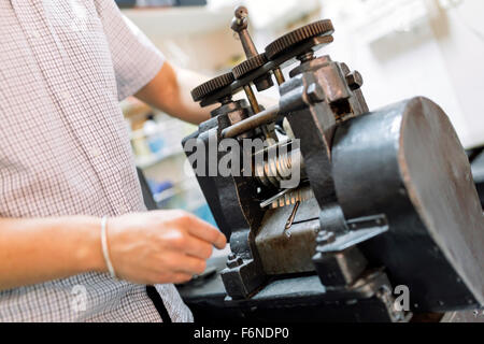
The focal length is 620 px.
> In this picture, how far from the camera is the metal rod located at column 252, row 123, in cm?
74.0
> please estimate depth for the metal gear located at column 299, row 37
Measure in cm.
68.9
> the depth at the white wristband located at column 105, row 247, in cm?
69.0
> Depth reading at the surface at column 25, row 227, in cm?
69.2
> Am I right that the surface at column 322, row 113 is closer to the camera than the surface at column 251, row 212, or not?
Yes
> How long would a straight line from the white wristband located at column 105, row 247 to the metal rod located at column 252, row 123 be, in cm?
22.3
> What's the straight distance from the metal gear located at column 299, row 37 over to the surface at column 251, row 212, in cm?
23.2
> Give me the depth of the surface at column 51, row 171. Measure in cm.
76.7
